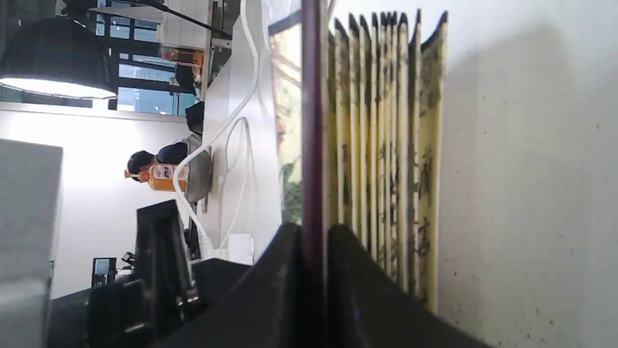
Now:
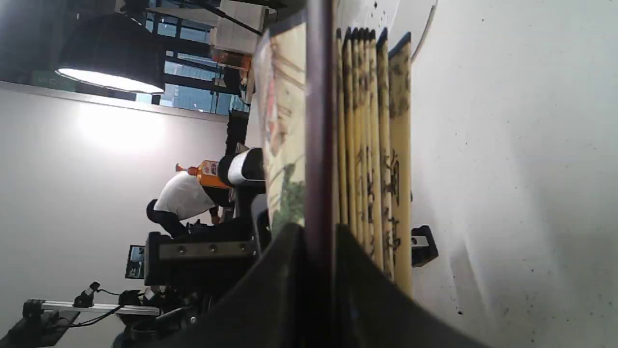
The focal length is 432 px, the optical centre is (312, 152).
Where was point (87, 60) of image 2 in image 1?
[29, 68]
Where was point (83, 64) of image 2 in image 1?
[25, 72]
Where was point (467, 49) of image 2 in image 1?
out of view
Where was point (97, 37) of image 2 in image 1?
[38, 43]
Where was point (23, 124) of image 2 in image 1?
out of view
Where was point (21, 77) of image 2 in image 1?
out of view
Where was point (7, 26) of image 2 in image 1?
out of view
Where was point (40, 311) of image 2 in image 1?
out of view
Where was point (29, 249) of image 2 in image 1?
out of view
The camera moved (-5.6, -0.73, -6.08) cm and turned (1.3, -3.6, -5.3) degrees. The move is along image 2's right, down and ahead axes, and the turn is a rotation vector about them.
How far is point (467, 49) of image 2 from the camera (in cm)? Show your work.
Match in image 1: out of view, so can't triangulate
Depth by eye ≈ 30.7 cm
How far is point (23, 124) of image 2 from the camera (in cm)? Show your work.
Match in image 1: out of view, so can't triangulate
Depth by eye ≈ 374.9 cm
